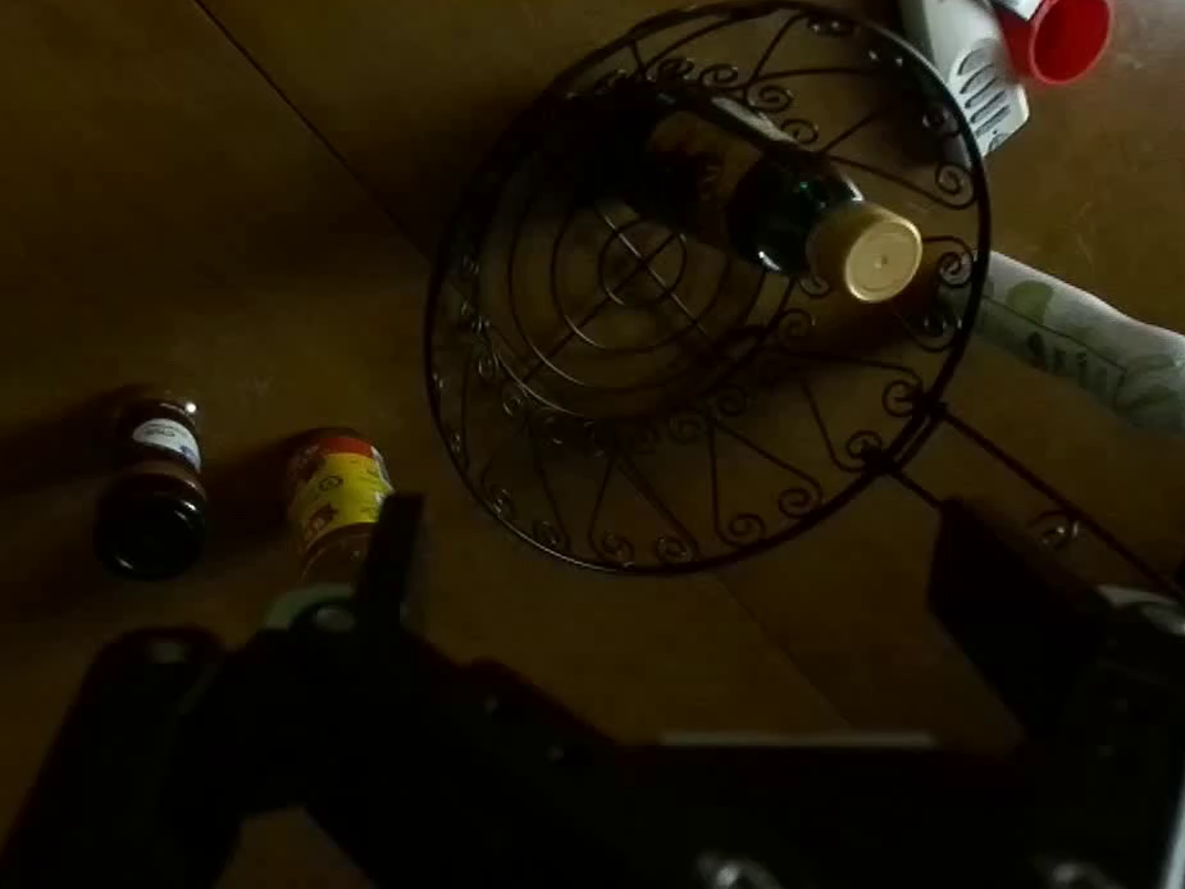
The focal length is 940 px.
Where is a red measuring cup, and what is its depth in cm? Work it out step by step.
Position in the image: (1058, 41)
Opposite edges: (1005, 33), (1110, 33)
Size in pixels = 1110 - 1005 = 105 px
True size ≈ 6.2 cm
Distance = focal length · true size / size in pixels = 940 · 6.2 / 105 = 55.5 cm
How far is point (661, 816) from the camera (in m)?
0.07
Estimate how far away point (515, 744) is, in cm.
8.6
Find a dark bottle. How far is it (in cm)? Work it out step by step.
Position in the image: (153, 506)
Opposite edges: (113, 479), (204, 494)
Size in pixels = √((204 - 113)² + (494 - 479)²) = 92 px
True size ≈ 4.1 cm
Distance = focal length · true size / size in pixels = 940 · 4.1 / 92 = 41.9 cm
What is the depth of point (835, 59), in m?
0.53
